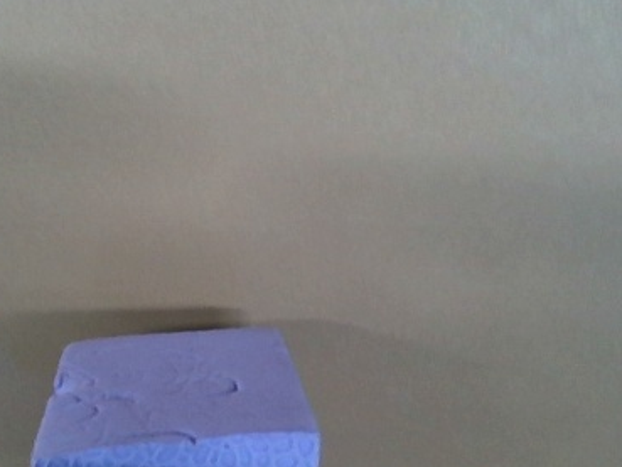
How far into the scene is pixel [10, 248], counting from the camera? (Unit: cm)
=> 19.1
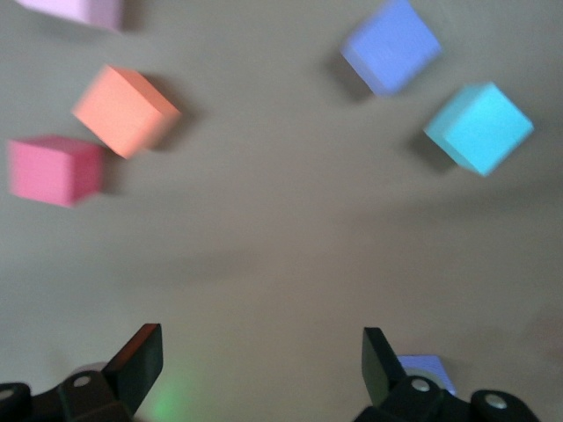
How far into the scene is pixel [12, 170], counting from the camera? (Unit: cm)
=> 41.6
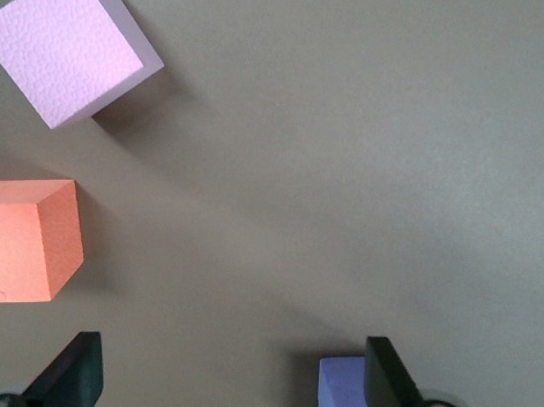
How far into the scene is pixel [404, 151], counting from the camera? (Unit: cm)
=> 30.5
